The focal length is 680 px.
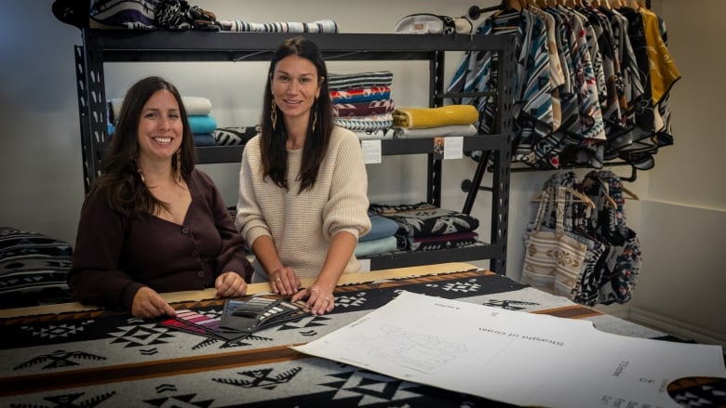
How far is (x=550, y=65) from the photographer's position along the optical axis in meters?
2.74

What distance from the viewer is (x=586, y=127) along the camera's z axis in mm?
2840

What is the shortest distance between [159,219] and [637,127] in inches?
92.4

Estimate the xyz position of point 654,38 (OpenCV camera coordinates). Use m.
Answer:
(1.30, -0.74, 3.02)

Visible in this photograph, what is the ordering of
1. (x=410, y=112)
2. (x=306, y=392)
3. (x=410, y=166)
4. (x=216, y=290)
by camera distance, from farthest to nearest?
1. (x=410, y=166)
2. (x=410, y=112)
3. (x=216, y=290)
4. (x=306, y=392)

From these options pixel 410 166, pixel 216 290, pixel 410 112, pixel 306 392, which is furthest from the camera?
pixel 410 166

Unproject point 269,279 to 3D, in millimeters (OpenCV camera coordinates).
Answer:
(-225, 181, 1630)

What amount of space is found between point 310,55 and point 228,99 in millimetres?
947

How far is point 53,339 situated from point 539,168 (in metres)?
2.52

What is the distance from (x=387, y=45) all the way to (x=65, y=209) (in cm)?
127

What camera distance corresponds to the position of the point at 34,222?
2.36 meters

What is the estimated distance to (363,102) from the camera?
2.37m

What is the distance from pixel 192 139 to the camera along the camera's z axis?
5.29 ft

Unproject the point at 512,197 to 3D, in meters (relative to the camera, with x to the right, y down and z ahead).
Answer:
(0.74, -0.03, 3.35)

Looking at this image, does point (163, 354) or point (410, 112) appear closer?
point (163, 354)

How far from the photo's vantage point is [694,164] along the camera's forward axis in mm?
3396

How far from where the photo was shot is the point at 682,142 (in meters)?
3.45

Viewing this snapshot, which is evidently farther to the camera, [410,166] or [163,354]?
[410,166]

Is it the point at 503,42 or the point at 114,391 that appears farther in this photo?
the point at 503,42

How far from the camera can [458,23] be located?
240cm

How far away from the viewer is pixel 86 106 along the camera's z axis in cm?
204

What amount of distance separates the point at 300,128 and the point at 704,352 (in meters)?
1.10

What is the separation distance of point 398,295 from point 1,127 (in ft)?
5.50
